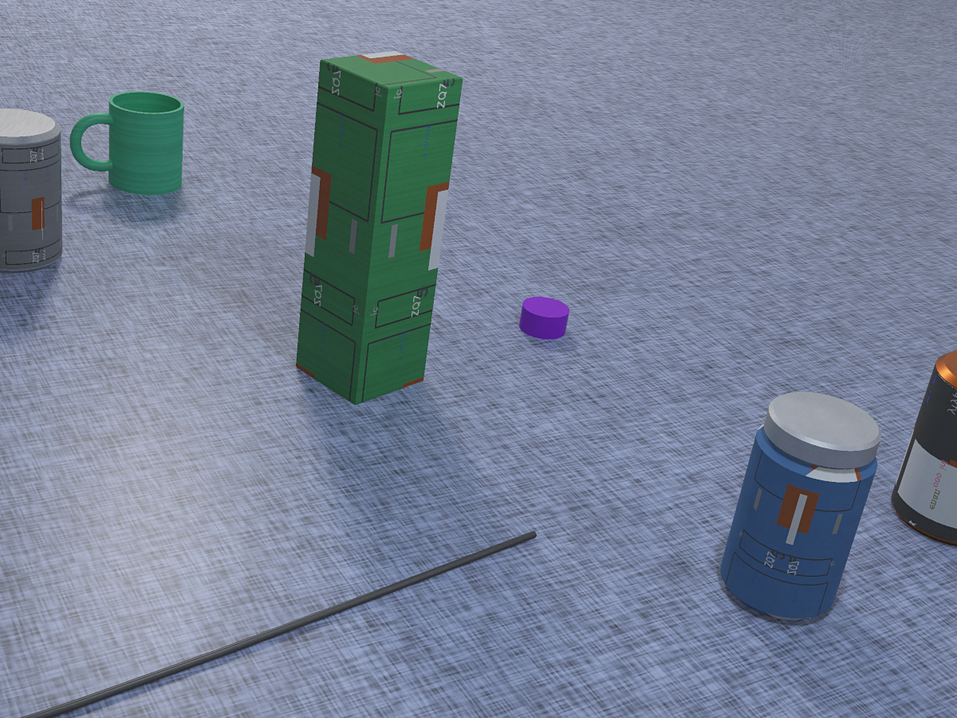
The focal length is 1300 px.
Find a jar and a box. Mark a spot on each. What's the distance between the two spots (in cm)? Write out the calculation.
Jar: at (800, 505), depth ≈ 70.2 cm
Box: at (375, 221), depth ≈ 83.1 cm
Offset across the image ≈ 29.3 cm
Depth offset = 83.1 - 70.2 = 12.9 cm
Total distance = sqrt(offset across the image^2 + depth offset^2) = sqrt(29.3^2 + 12.9^2) = 32.0 cm
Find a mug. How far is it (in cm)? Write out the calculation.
Position in the image: (138, 142)
Edge pixels: (124, 191), (127, 91)
Apparent size = sqrt((127 - 124)^2 + (191 - 91)^2) = 100 px
Physical size ≈ 9.5 cm
Depth = focal length * physical size / apparent size = 1300 * 9.5 / 100 = 123.5 cm
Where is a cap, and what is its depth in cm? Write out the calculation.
Position in the image: (544, 317)
Edge pixels: (520, 314), (567, 321)
Apparent size = sqrt((567 - 520)^2 + (321 - 314)^2) = 48 px
Physical size ≈ 3.7 cm
Depth = focal length * physical size / apparent size = 1300 * 3.7 / 48 = 100.2 cm
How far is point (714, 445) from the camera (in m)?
0.911
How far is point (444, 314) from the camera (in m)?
1.041
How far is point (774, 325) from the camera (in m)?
1.109
